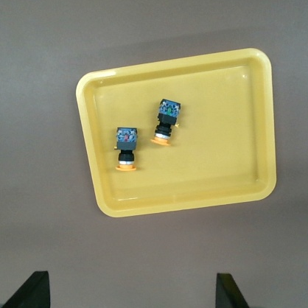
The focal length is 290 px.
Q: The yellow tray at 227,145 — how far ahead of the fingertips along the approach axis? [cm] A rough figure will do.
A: about 38cm
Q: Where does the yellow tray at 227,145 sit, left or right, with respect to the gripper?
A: right
